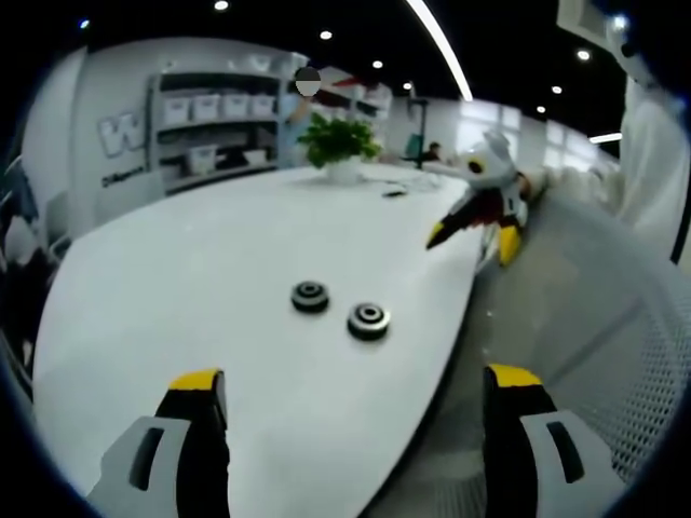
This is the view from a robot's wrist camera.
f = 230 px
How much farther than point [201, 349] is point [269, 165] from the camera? 2.31 m
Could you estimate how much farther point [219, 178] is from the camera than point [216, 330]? 1.95 m
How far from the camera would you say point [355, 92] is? 2.95 m
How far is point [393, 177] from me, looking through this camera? 1.22 m
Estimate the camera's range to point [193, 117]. 1.43 m
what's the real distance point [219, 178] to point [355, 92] 2.53 m
